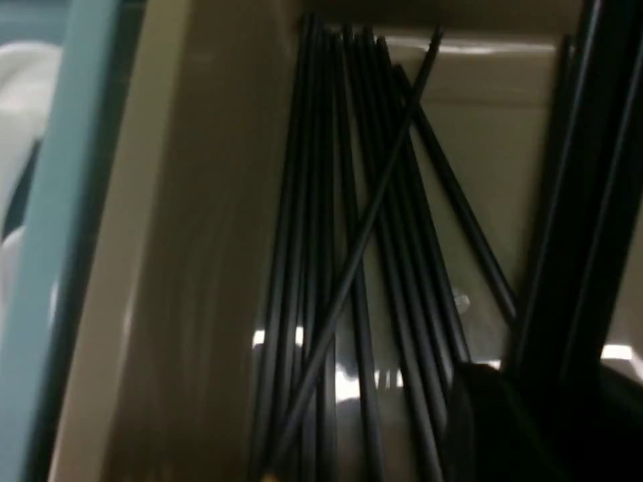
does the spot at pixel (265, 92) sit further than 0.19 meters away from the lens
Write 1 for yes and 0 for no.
1

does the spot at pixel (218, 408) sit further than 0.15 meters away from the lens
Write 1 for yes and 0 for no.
1

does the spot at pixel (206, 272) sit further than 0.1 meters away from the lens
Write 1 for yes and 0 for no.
1

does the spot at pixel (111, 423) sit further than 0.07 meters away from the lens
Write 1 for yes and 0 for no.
1

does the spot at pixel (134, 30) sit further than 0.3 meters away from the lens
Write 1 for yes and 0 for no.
0

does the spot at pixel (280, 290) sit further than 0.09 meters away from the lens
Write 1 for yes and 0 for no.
1

